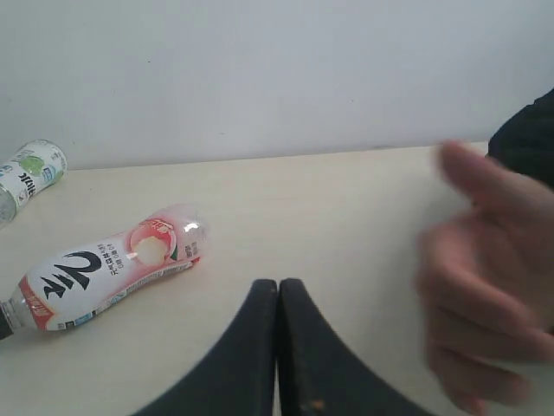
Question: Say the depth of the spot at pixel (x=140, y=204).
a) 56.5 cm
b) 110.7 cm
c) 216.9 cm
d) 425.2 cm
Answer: a)

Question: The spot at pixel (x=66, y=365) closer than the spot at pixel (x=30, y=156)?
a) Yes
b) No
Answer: a)

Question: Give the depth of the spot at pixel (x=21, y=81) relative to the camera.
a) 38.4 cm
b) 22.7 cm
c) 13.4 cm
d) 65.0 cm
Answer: d)

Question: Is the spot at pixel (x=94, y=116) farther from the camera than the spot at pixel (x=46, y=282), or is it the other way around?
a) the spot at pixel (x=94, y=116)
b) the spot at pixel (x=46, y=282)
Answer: a)

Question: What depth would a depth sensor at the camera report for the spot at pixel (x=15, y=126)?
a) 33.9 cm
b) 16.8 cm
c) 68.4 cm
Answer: c)

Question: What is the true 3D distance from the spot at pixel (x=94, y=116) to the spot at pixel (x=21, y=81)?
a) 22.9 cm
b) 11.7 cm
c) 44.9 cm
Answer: b)

